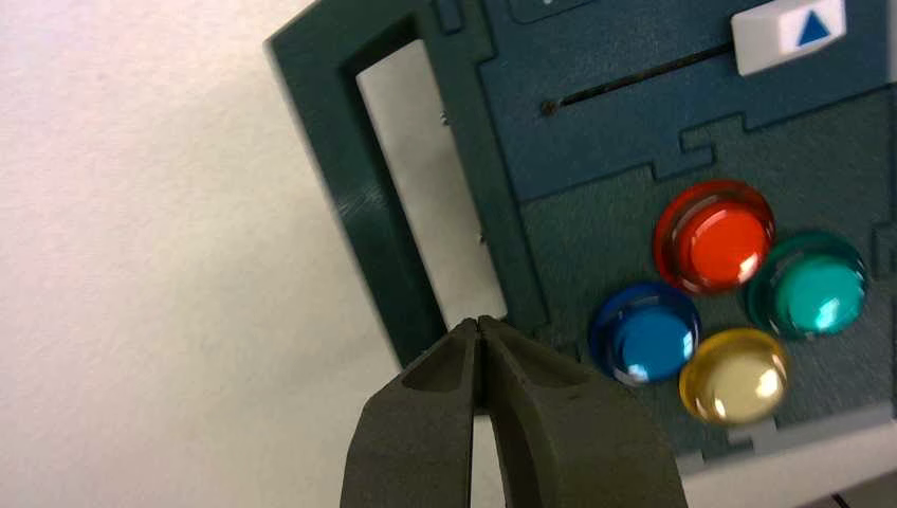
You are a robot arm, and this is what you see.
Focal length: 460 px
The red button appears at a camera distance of 5 inches.
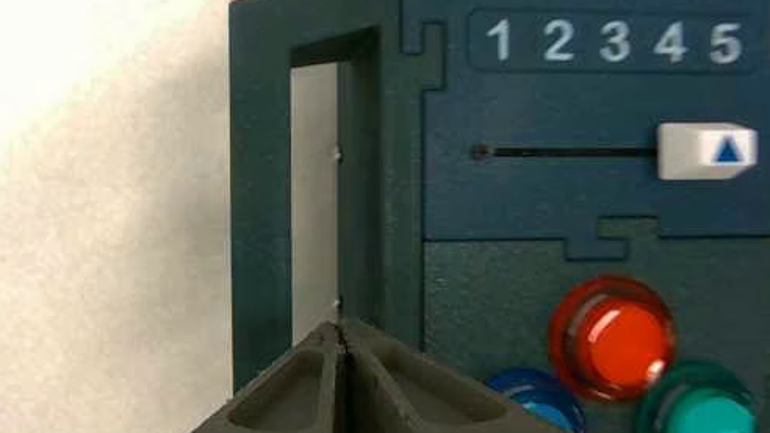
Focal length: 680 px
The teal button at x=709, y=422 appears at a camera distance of 7 inches.
